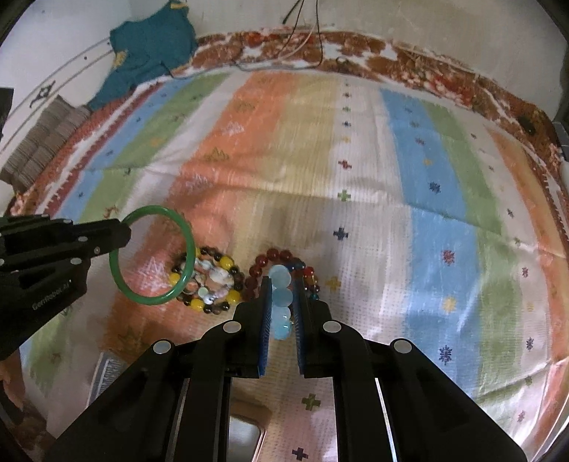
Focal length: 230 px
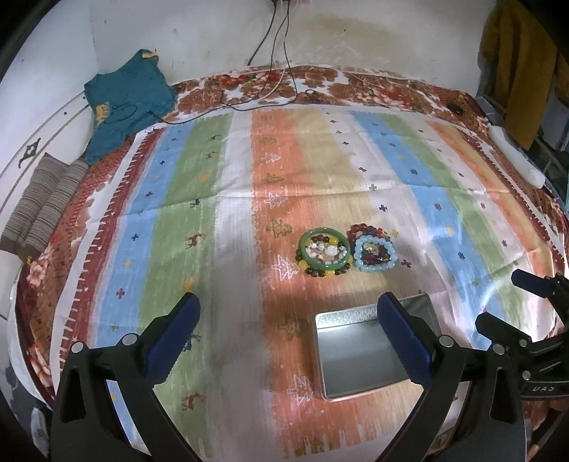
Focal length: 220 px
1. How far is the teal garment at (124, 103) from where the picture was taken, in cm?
55.4 cm.
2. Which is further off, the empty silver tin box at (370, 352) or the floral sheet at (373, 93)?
The floral sheet.
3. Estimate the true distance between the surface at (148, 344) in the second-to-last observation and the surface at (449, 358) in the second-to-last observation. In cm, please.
31.3 cm.
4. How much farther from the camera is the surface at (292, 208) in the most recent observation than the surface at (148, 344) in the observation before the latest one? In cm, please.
18.4 cm.
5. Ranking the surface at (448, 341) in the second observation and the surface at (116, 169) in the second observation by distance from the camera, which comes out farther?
The surface at (116, 169) in the second observation.
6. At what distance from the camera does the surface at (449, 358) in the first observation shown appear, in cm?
16.4 cm.
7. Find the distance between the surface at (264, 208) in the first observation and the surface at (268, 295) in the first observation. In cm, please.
17.0 cm.
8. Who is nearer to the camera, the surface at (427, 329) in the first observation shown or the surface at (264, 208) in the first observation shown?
The surface at (427, 329) in the first observation shown.
